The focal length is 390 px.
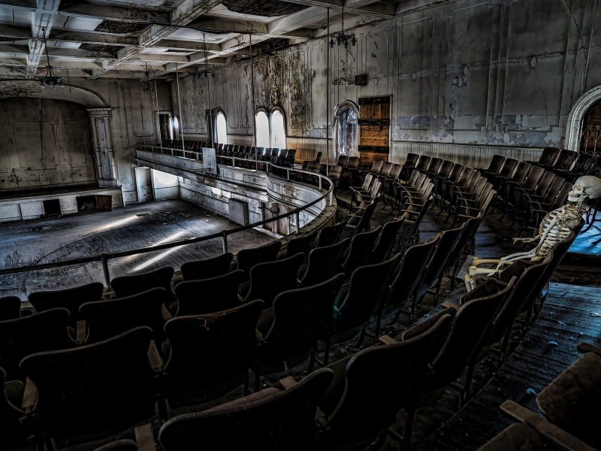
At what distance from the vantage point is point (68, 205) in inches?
901

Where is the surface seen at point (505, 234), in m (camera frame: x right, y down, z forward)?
(3.25, 0.14, 6.21)

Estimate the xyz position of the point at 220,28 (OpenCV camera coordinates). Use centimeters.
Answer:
(-247, -608, 1213)

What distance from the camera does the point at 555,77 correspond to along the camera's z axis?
8.06m

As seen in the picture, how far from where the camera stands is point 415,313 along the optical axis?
12.6ft

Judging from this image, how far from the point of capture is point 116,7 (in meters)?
10.2

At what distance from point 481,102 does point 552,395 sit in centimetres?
931

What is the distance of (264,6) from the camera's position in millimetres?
10781

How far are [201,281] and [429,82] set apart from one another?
384 inches

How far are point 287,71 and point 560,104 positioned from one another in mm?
10481

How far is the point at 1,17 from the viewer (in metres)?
10.8

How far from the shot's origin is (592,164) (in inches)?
248

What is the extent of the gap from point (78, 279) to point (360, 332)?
12.9 metres

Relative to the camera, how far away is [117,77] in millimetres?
23562

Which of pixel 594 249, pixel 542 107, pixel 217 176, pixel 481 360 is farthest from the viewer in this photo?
pixel 217 176

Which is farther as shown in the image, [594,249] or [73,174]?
[73,174]

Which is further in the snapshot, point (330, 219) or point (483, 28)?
point (483, 28)

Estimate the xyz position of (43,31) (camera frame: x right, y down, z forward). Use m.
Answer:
(-7.28, -5.47, 11.13)

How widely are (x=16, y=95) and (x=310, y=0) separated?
804 inches

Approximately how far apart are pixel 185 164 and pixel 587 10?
605 inches

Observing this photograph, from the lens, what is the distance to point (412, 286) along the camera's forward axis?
11.0ft

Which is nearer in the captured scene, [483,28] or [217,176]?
[483,28]

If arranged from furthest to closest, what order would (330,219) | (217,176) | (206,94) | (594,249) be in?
(206,94)
(217,176)
(330,219)
(594,249)
